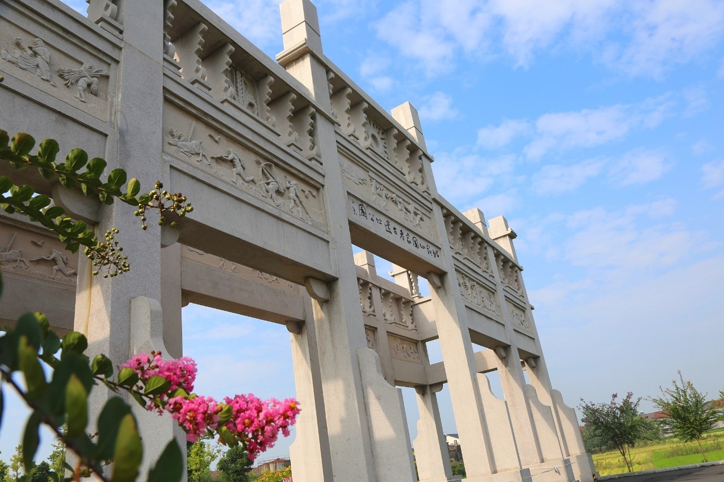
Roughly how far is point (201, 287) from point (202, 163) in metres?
3.78

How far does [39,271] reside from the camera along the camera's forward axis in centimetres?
876

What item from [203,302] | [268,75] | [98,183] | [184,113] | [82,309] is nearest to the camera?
[98,183]

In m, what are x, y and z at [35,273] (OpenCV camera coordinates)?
(-5.24, 0.52, 8.71)

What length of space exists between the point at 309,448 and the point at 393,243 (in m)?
4.41

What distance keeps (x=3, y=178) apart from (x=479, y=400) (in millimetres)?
9720

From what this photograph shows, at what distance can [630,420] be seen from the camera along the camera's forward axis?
21.2m

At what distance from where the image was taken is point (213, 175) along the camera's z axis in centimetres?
623

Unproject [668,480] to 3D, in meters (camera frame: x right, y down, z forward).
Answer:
(7.94, 6.20, 14.05)

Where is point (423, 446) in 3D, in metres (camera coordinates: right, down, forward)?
(1.71, 5.70, 15.02)

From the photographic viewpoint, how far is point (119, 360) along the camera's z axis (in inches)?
176

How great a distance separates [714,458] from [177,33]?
76.4ft

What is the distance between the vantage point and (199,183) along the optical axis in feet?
19.8

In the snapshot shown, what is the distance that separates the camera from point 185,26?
6.98m

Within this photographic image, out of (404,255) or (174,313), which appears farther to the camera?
(404,255)

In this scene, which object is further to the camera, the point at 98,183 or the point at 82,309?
the point at 82,309

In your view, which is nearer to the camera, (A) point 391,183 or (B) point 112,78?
(B) point 112,78

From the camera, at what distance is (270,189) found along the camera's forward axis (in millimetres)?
7047

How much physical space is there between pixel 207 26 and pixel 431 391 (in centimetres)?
1264

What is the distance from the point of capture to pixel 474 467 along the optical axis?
10391 mm

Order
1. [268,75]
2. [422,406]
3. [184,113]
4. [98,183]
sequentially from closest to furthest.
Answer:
[98,183] → [184,113] → [268,75] → [422,406]

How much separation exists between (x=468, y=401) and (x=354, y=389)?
424 centimetres

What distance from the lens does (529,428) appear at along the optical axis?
1307cm
